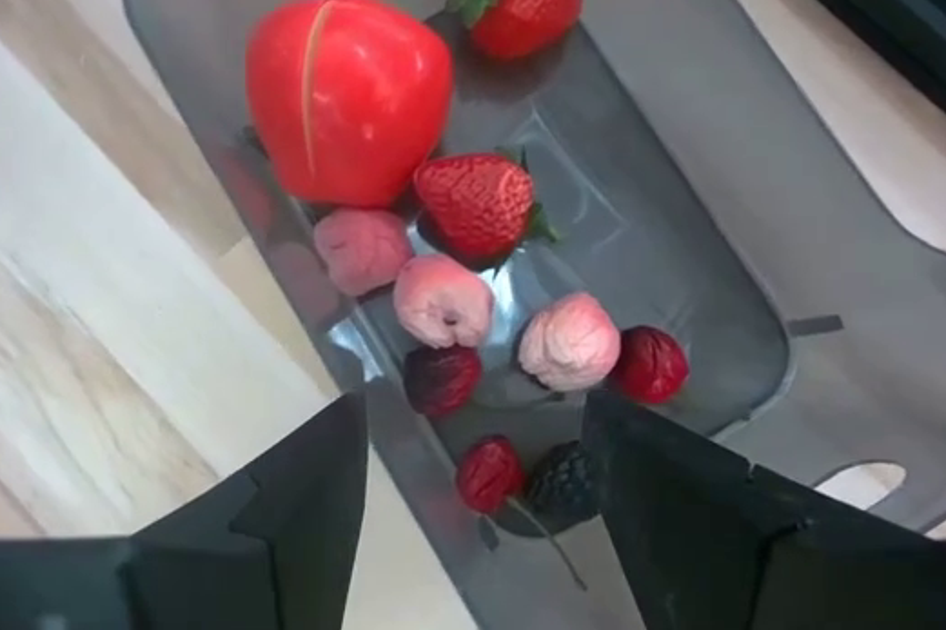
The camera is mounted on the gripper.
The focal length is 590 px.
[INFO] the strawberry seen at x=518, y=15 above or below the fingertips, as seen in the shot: Above
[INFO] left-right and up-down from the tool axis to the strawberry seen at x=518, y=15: Right: 2 centimeters, up: 8 centimeters
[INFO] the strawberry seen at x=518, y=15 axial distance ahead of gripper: 11 centimeters
